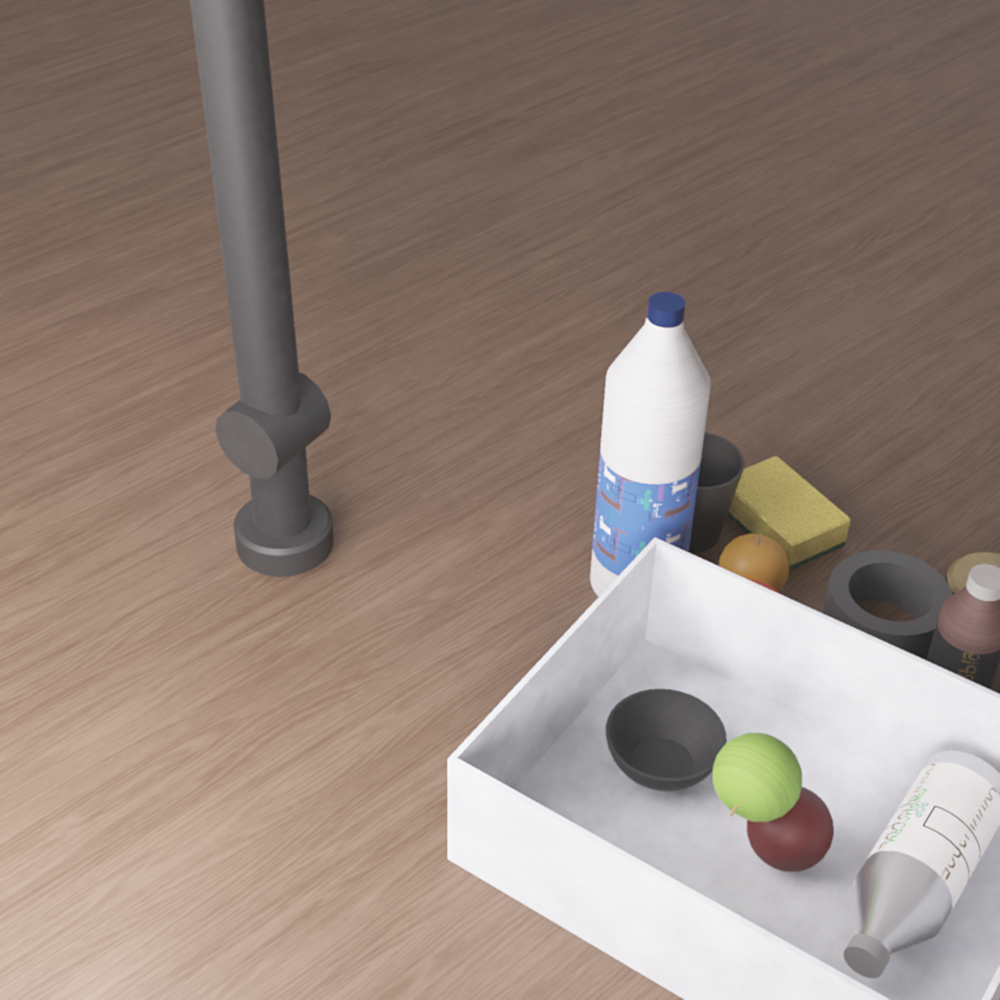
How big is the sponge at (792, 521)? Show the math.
Physical size ≈ 11.2 cm
Endpoints: (741, 477), (828, 552)
Size in the image = √((828 − 741)² + (552 − 477)²) = 115 px
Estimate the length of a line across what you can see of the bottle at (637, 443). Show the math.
Physical size ≈ 8.6 cm
Endpoints: (601, 441), (701, 449)
Size in the image = √((701 − 601)² + (449 − 441)²) = 100 px
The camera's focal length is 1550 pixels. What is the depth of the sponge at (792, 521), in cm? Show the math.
Depth = focal length × physical size / size in the image = 1550 × 11.2 / 115 = 151.0 cm
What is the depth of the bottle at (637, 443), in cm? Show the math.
Depth = focal length × physical size / size in the image = 1550 × 8.6 / 100 = 133.3 cm
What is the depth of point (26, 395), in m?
1.663
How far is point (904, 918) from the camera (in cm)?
111.7
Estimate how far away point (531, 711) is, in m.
1.232
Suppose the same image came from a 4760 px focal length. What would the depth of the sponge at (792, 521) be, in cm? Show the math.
Depth = focal length × physical size / size in the image = 4760 × 11.2 / 115 = 463.6 cm
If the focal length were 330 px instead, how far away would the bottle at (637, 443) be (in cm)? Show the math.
Depth = focal length × physical size / size in the image = 330 × 8.6 / 100 = 28.4 cm
